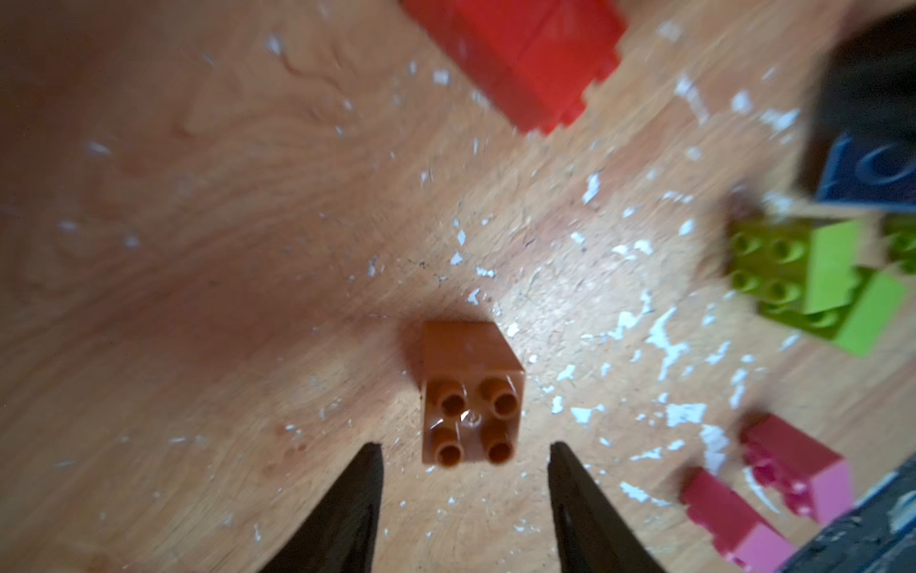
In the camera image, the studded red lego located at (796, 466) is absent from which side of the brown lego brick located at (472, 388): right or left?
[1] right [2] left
2
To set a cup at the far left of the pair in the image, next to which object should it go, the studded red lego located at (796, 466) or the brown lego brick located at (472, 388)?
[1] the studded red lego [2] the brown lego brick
2
